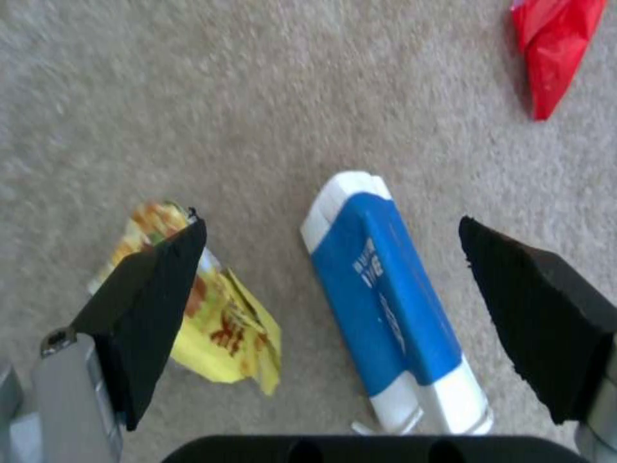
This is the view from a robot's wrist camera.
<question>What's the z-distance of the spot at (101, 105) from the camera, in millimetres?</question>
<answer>190 mm.</answer>
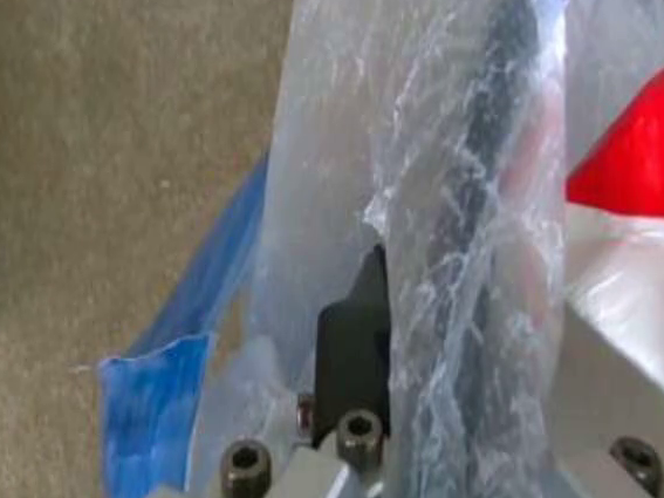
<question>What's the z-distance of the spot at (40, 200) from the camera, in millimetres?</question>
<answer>439 mm.</answer>
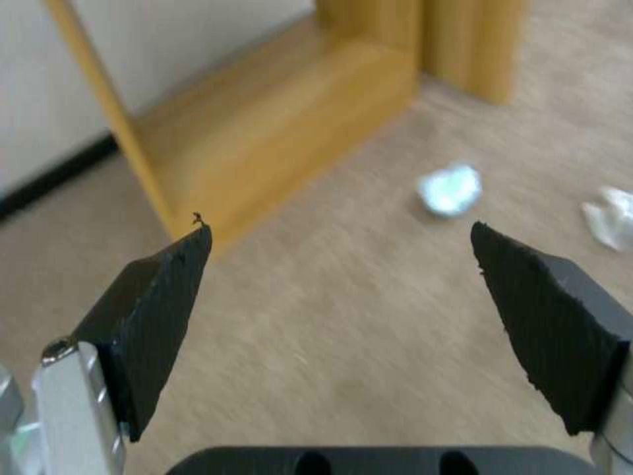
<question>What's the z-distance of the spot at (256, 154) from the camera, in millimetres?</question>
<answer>624 mm.</answer>
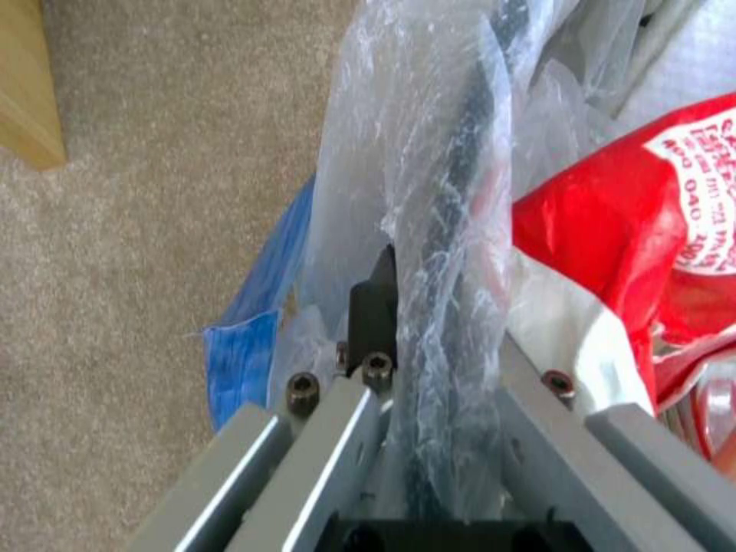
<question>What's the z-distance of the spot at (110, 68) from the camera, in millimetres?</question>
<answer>364 mm.</answer>
